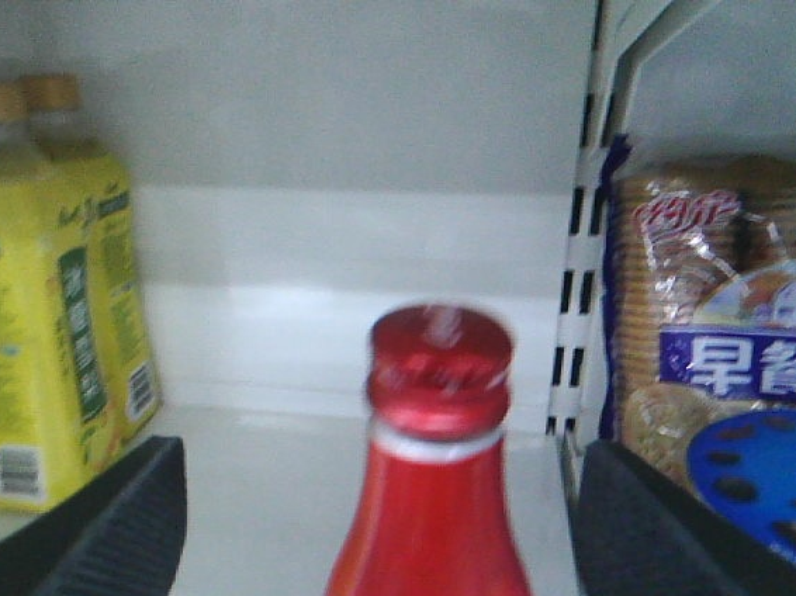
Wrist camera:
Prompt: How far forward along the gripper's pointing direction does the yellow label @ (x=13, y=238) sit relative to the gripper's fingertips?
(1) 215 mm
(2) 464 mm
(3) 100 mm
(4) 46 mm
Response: 1

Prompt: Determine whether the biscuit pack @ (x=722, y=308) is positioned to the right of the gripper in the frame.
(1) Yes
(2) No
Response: 1

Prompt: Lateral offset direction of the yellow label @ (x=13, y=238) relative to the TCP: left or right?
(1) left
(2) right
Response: 1

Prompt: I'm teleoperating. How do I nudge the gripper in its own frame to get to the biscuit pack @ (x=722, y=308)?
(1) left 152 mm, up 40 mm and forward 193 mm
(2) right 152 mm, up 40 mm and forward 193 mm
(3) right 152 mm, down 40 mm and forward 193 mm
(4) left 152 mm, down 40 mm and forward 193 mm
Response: 3

